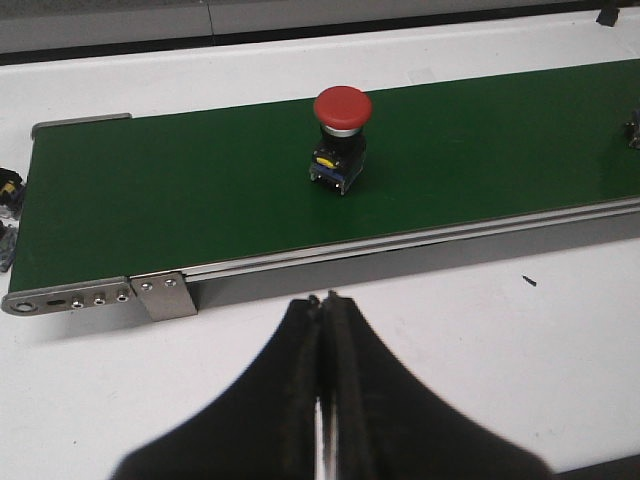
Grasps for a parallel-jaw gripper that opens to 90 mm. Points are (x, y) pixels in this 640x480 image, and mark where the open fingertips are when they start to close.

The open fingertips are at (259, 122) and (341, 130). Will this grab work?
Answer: No

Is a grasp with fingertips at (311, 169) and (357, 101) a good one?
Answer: Yes

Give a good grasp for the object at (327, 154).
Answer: [[299, 132], [382, 140]]

